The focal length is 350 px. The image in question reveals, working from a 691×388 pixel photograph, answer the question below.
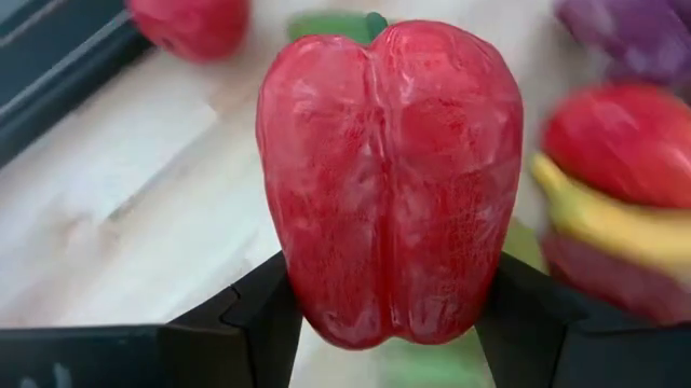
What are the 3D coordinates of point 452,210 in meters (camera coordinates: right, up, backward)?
(0.023, -0.003, -0.076)

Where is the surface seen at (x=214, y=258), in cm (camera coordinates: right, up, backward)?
(-9.7, -4.4, -25.2)

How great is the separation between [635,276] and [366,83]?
0.714ft

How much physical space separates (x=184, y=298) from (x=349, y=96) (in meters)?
0.229

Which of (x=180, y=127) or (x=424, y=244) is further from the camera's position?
(x=180, y=127)

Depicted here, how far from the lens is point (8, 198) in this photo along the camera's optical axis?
27.2 cm

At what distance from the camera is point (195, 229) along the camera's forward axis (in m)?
0.257

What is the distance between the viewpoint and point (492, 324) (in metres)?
0.084

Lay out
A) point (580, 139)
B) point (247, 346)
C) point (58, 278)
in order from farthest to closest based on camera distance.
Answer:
point (58, 278) → point (580, 139) → point (247, 346)

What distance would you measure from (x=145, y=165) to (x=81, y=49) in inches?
4.50

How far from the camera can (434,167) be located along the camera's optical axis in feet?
0.238

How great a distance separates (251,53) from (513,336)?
0.285 m

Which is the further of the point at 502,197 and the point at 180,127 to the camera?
the point at 180,127

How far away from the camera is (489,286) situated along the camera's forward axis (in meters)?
0.084

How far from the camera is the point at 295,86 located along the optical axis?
0.073 metres

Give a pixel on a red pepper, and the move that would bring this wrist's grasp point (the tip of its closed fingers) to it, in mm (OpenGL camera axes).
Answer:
(391, 177), offset (-1, 23, 35)

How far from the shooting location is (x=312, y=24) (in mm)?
255

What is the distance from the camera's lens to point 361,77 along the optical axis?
0.242 feet
